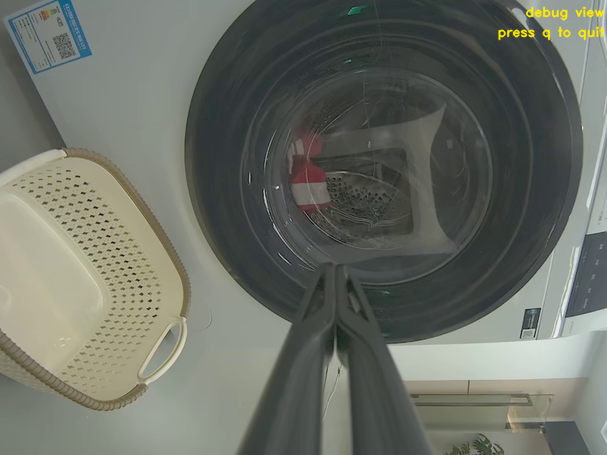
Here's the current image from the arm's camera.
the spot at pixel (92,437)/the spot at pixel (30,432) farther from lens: The spot at pixel (92,437)
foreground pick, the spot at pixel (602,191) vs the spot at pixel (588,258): The spot at pixel (602,191)
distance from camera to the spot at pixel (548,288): 0.343 m
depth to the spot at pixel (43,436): 0.440 m
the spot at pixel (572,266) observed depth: 0.321 m
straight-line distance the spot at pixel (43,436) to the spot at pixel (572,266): 0.718 m
